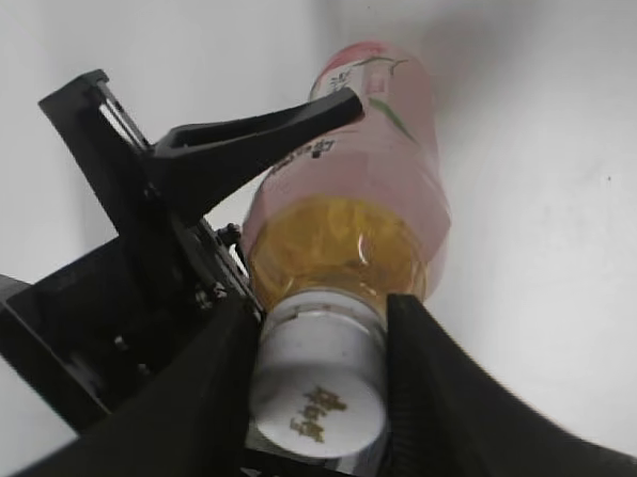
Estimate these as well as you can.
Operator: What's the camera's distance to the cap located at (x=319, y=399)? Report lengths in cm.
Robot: ~10.5 cm.
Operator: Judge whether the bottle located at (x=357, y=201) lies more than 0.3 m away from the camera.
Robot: Nope.
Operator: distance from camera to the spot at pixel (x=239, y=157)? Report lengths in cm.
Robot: ~17.3 cm.
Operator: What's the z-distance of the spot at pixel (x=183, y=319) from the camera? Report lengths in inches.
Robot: ~6.9 in.
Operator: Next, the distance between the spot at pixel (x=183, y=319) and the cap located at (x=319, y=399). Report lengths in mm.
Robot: ~84 mm.
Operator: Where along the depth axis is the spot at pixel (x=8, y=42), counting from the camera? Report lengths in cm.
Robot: ~47.6 cm.
